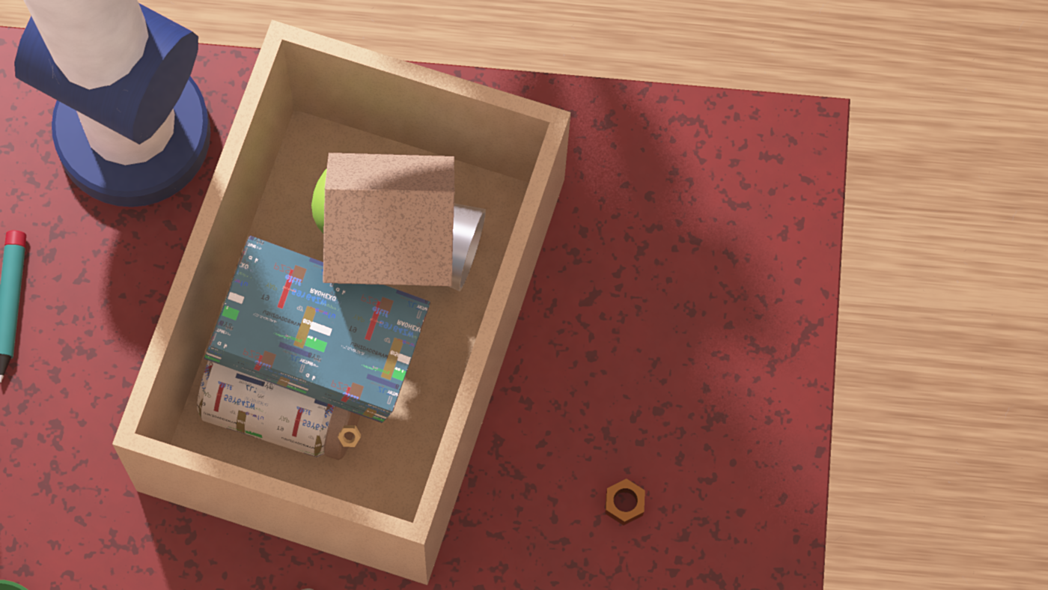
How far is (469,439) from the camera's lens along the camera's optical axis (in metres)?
2.34

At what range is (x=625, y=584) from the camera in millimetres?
2385

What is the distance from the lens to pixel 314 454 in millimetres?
2365

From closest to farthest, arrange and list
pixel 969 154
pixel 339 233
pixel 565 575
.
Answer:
pixel 339 233, pixel 565 575, pixel 969 154

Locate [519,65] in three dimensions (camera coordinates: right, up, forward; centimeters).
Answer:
(-0.6, 28.4, 349.7)

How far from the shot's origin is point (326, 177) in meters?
2.25

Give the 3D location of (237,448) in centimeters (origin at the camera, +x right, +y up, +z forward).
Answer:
(-24.4, -13.0, 240.9)

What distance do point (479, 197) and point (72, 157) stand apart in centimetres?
35.5

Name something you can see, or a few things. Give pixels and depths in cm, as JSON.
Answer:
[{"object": "nut", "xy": [346, 441], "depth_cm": 233.8}, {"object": "marker", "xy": [10, 294], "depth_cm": 243.0}]

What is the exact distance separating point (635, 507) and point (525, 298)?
207 mm

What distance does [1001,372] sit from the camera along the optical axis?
11.139ft

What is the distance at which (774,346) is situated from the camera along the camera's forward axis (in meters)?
2.45

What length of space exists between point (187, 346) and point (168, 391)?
4.5 centimetres

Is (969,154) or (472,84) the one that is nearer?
(472,84)

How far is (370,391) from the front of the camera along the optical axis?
227.8cm

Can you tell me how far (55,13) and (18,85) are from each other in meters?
0.42

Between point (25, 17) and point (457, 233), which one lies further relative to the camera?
point (25, 17)

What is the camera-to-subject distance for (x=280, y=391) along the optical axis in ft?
7.68
